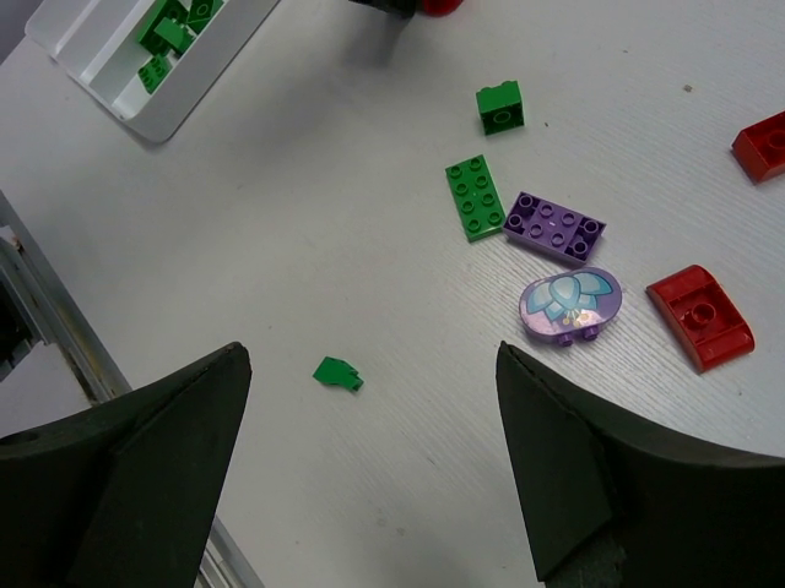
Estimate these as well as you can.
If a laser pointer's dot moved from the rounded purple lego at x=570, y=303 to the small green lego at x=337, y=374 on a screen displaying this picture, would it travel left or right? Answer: left
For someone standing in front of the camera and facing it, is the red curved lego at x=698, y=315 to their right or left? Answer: left
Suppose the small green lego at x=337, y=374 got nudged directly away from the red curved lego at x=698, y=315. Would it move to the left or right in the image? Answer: left
